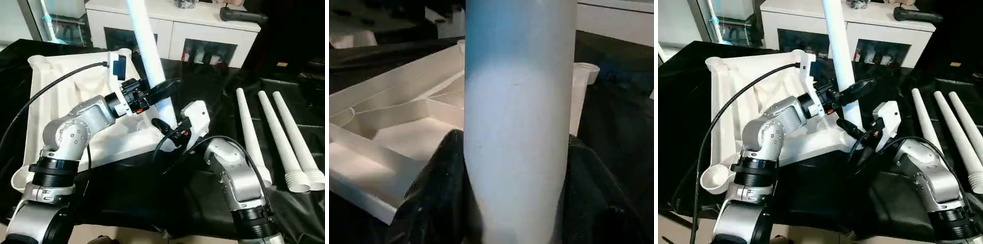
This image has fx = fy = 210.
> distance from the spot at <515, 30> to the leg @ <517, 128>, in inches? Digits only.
1.2
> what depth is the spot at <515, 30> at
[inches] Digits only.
2.6
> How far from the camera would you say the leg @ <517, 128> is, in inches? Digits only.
2.7
